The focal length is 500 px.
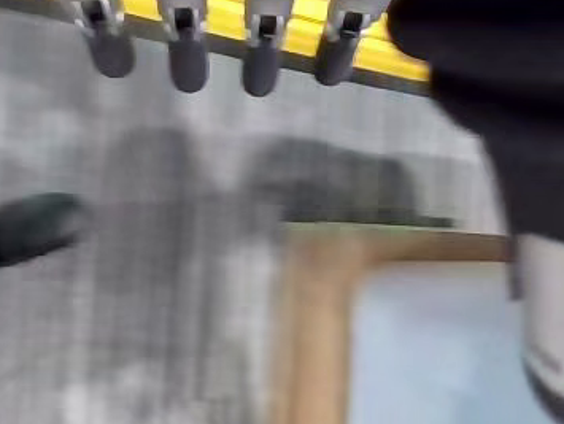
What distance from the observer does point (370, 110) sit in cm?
73.1

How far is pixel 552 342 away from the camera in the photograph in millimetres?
95

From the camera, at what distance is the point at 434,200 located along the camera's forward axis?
0.791 meters

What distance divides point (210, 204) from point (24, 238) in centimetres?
22.8

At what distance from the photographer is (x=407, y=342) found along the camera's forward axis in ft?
1.653

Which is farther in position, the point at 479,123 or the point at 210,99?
the point at 210,99

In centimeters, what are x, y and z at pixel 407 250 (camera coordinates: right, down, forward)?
(13.4, 4.2, 55.2)

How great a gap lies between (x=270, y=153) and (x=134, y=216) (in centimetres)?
20.1

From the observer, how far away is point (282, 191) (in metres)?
0.679

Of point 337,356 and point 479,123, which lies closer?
point 479,123

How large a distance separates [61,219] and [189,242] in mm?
160

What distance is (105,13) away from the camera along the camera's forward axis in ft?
0.427

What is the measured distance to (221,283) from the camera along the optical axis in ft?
2.137

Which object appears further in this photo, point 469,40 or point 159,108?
point 159,108

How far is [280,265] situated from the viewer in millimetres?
682

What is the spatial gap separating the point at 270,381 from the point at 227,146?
32.7cm

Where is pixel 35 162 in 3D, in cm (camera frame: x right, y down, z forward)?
(-28.7, -5.7, 55.2)

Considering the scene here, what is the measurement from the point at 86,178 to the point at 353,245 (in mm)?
338

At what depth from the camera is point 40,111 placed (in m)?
0.551

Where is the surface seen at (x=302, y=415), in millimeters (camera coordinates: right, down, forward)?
(26, 277, 680)

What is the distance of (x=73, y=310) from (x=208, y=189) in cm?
22.4
